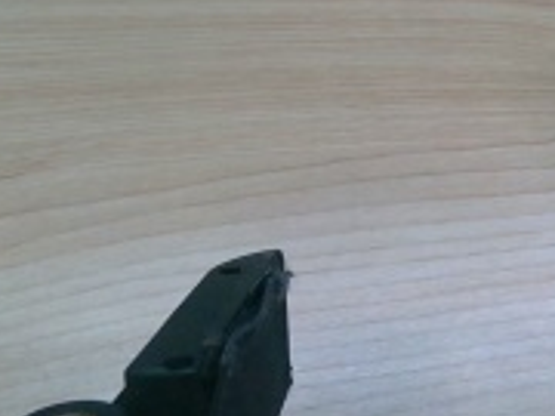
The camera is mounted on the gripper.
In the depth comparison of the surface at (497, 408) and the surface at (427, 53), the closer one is the surface at (497, 408).
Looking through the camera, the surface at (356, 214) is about 19.0 centimeters away.
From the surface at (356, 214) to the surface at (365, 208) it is 0.4 centimeters.
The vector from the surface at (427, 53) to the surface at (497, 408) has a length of 12.6 centimeters.
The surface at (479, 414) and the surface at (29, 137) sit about 15.0 centimeters from each other.
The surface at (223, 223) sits 19.1 centimeters from the camera.
